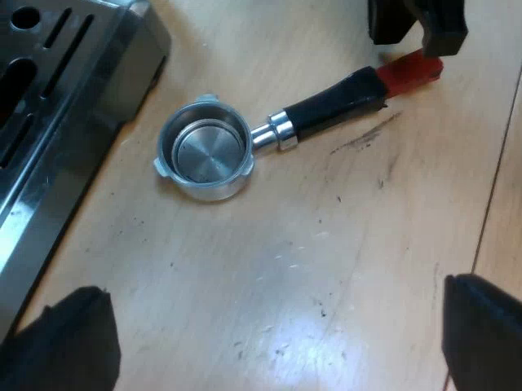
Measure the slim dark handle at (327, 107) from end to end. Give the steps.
Real size ≈ 7.0 cm
Edges: (292, 123), (383, 83)
Apparent size = √((383 - 292)² + (123 - 83)²) = 99 px
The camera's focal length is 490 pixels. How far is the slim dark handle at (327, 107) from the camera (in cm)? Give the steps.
Distance from the camera = focal length · real size / apparent size = 490 · 7.0 / 99 = 34.6 cm
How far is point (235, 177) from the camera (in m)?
0.306
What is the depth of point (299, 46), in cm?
38.2
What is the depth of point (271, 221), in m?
0.330
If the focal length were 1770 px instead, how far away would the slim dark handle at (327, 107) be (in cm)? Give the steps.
Distance from the camera = focal length · real size / apparent size = 1770 · 7.0 / 99 = 125.2 cm
